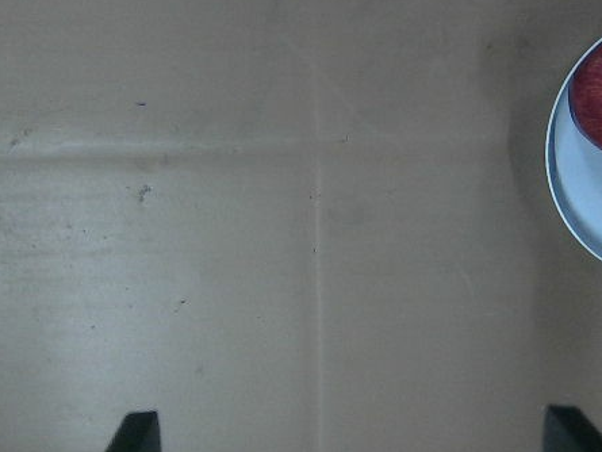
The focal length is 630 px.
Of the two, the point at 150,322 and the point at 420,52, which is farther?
the point at 150,322

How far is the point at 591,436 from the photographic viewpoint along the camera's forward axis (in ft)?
0.43

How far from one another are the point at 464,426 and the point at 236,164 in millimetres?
254

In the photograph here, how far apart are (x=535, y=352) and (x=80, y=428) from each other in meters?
0.34

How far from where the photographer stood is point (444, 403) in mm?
465

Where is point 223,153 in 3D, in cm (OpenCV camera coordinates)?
(-5.4, -5.1, 43.6)

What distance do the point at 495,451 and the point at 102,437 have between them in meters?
0.29

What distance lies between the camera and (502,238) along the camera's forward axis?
446 millimetres

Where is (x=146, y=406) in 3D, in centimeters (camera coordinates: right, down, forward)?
(-11.2, 13.1, 46.3)

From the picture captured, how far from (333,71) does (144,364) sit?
24.9cm

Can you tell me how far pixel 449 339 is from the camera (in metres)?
0.46

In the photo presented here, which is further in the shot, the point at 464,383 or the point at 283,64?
the point at 464,383

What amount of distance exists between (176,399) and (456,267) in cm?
22.4

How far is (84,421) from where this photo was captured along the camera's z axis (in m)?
0.46

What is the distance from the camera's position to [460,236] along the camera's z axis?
0.45 meters

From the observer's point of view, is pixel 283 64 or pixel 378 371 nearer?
pixel 283 64

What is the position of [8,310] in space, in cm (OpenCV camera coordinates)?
(-20.9, 6.0, 45.2)

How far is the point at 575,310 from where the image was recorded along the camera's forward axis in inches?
17.89

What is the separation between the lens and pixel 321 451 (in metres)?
0.47

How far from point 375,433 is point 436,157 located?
20.6cm

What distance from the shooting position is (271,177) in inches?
17.26
